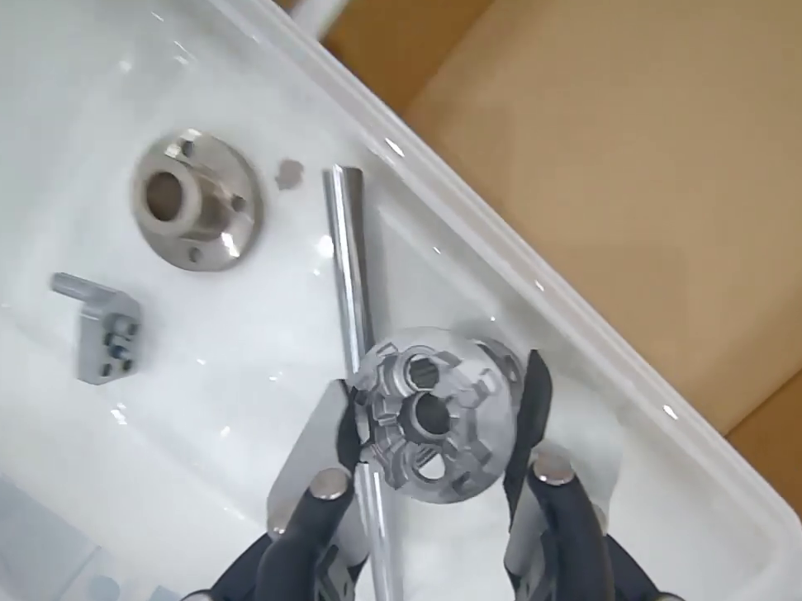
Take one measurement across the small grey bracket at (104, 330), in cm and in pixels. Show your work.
True span ≈ 4.7 cm
Edges: (91, 280), (118, 378)
Apparent span = √((118 − 91)² + (378 − 280)²) = 102 px
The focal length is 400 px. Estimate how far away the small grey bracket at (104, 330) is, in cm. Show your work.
Distance = focal length × true span / apparent span = 400 × 4.7 / 102 = 18.4 cm
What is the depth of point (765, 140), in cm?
16.5
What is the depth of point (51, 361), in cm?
19.5
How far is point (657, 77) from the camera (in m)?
0.163
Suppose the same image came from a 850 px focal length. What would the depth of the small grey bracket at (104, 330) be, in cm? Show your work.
Distance = focal length × true span / apparent span = 850 × 4.7 / 102 = 39.2 cm
